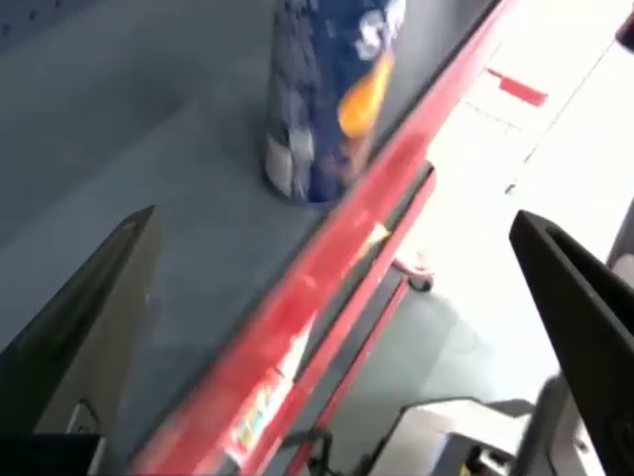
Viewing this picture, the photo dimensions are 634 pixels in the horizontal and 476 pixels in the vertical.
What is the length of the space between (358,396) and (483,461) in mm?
331

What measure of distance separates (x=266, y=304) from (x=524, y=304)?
1313mm

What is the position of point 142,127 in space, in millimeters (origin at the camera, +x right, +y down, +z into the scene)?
(-125, -79, 317)

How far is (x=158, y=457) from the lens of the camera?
7.95 inches

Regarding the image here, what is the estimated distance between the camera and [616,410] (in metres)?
0.085

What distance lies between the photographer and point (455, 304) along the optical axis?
133.5 cm

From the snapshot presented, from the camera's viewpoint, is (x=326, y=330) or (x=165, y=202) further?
(x=326, y=330)

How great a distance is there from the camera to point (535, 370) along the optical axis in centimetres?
127.2

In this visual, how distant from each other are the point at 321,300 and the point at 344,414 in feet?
3.018

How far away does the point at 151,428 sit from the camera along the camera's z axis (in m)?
0.208

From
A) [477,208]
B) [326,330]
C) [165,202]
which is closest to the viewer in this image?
[165,202]

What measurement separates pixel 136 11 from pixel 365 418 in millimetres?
1015

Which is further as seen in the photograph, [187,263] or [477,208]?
[477,208]

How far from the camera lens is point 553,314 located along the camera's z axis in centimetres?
10.5

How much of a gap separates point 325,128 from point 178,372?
146mm

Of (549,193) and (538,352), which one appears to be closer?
(538,352)

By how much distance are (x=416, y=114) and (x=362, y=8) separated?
167mm

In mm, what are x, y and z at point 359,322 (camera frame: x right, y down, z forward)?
(108, 218, 1156)

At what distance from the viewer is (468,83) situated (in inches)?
16.53

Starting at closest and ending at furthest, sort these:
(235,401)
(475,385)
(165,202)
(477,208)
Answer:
(235,401), (165,202), (475,385), (477,208)

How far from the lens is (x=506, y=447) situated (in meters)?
0.925

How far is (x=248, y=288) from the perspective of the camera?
0.253 meters

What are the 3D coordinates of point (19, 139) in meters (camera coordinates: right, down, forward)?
(-0.205, -0.068, 0.302)
